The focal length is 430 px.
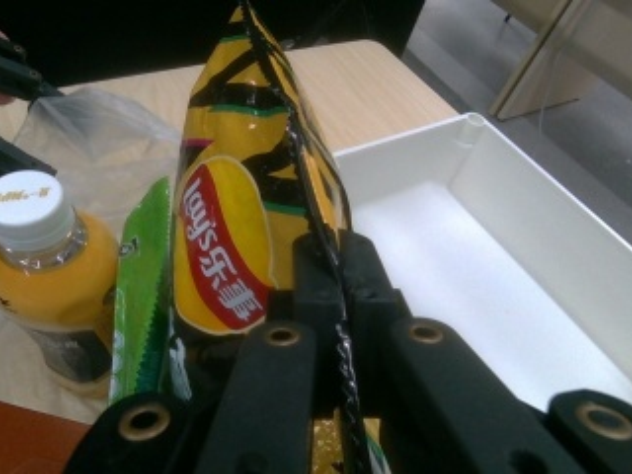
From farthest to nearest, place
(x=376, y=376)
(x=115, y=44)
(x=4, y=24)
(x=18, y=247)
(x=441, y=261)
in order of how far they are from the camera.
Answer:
(x=115, y=44)
(x=4, y=24)
(x=441, y=261)
(x=18, y=247)
(x=376, y=376)

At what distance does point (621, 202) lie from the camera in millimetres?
1619

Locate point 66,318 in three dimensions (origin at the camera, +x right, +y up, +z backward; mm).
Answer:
(-114, -37, -188)

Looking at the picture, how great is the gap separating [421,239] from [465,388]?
0.363 metres

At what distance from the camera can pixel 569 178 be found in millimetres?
1641

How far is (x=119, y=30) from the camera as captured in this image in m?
1.198

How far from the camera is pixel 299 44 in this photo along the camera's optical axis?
4.945 feet

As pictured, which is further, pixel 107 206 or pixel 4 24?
pixel 4 24

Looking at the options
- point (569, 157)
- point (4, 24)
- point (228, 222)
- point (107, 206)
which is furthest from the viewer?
point (569, 157)

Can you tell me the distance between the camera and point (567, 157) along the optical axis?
172.5 cm

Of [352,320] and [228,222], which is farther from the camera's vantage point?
[228,222]

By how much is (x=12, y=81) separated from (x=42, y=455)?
246mm

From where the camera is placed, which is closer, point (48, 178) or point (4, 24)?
point (48, 178)

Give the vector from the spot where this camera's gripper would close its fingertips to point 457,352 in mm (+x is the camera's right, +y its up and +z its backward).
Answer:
(20, -11, 45)

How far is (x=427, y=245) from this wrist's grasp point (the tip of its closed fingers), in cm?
31.5

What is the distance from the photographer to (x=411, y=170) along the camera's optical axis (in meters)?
0.424

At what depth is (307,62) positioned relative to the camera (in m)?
0.564

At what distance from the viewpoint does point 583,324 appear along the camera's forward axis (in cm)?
38.8

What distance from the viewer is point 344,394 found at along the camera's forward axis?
0.076m

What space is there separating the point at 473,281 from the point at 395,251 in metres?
0.074

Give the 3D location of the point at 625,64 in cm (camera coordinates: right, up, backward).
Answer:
(94.9, 53.3, -137.5)

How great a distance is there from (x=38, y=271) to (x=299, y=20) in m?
1.471

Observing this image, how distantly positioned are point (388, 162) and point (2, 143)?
0.941 ft

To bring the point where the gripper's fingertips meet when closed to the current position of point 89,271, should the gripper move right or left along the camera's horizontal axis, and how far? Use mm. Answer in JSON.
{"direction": "left", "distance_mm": 104}

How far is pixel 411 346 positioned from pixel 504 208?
1.276 ft

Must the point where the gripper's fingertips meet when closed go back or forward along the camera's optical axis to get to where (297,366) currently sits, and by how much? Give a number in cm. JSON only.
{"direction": "back", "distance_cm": 5.0}

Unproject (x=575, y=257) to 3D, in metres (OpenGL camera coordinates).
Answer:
(0.221, -0.018, -0.378)
